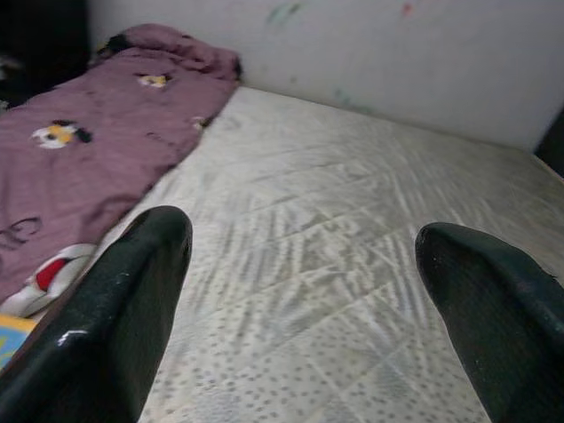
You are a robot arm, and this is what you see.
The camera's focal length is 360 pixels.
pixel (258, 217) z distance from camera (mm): 726
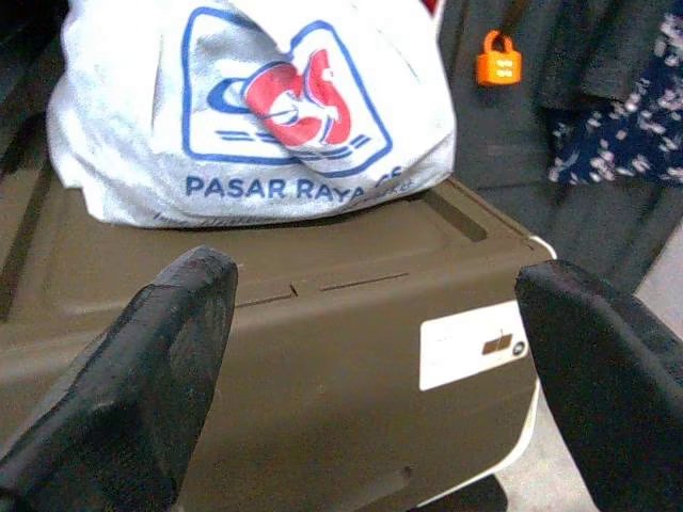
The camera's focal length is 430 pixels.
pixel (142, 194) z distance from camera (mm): 305
